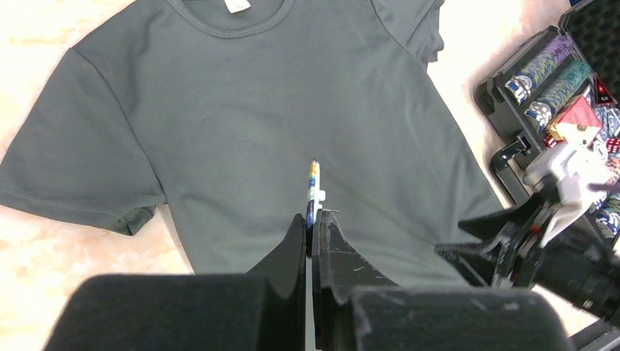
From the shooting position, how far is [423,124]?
481mm

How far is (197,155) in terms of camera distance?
364 millimetres

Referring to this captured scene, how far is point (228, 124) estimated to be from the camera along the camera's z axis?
382 millimetres

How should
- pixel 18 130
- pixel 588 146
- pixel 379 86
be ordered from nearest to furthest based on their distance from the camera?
pixel 18 130
pixel 379 86
pixel 588 146

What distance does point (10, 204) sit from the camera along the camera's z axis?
303 mm

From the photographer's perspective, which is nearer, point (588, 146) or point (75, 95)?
point (75, 95)

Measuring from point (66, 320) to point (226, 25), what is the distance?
42.4 centimetres

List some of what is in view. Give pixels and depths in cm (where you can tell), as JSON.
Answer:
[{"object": "brooch", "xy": [314, 185], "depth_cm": 13.7}, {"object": "white label", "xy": [235, 1]}]

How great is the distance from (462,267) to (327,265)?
12.94 inches

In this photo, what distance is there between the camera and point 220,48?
0.394 meters

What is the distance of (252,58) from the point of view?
1.329 feet

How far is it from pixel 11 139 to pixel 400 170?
427mm

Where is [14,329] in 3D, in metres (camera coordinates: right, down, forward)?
(-0.256, 0.134, 0.290)

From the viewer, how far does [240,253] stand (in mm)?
363

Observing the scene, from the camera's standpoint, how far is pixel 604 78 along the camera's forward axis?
558 mm

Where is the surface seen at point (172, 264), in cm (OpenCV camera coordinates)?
(-14.0, 9.1, 34.1)

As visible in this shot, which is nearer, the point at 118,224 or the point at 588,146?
the point at 118,224

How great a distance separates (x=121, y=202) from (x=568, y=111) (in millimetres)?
618
